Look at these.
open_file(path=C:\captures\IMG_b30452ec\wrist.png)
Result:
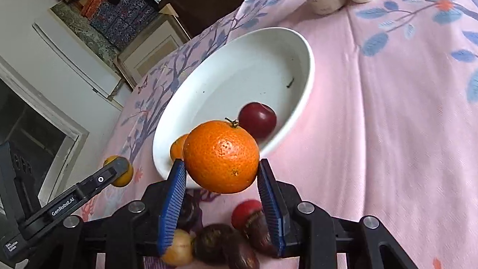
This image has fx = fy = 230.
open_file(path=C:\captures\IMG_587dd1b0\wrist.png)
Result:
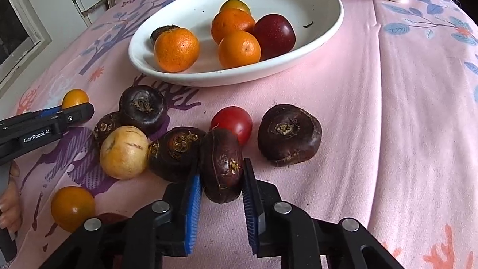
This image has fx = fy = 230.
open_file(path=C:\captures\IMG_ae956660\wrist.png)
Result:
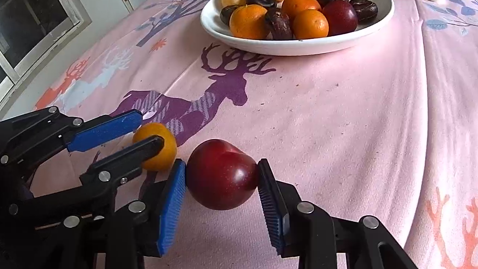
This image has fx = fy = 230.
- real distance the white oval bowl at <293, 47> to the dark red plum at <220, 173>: 12.9 cm.
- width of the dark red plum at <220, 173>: 3.9 cm.
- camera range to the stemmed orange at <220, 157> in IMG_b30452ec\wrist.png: 11.0 cm.
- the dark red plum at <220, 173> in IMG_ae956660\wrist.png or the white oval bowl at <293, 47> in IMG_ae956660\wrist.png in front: The dark red plum.
